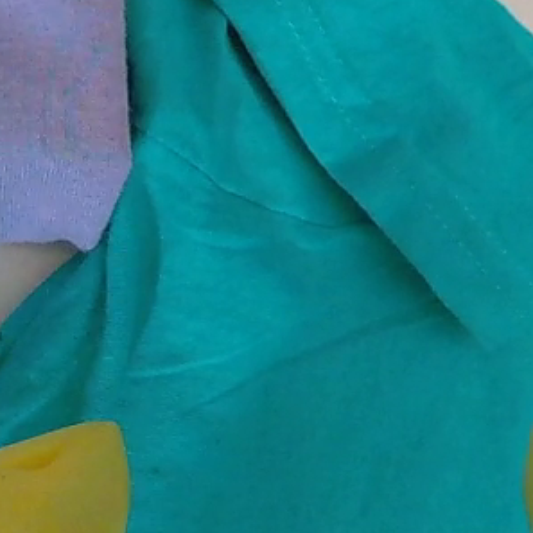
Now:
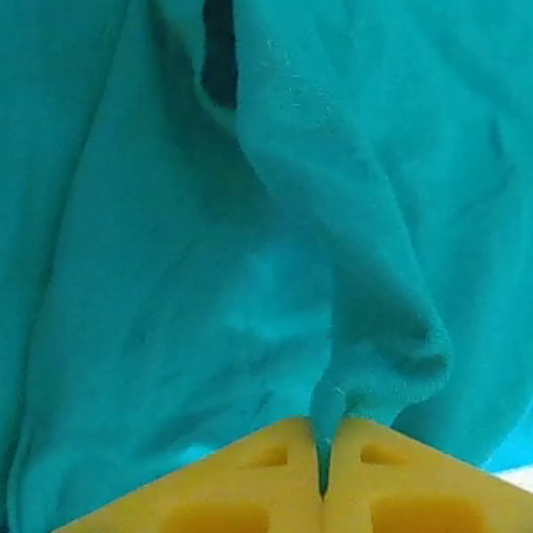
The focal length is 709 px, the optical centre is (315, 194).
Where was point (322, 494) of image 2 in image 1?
on the gripper
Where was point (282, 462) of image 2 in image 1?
on the gripper
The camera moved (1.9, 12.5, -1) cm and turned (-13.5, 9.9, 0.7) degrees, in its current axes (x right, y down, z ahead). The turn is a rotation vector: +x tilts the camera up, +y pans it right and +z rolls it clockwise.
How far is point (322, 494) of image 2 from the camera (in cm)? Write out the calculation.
In image 1: it moves with the camera, so can't triangulate
Depth by eye ~ 7.2 cm
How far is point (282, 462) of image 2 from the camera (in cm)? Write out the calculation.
In image 1: it moves with the camera, so can't triangulate
Depth by eye ~ 8.1 cm
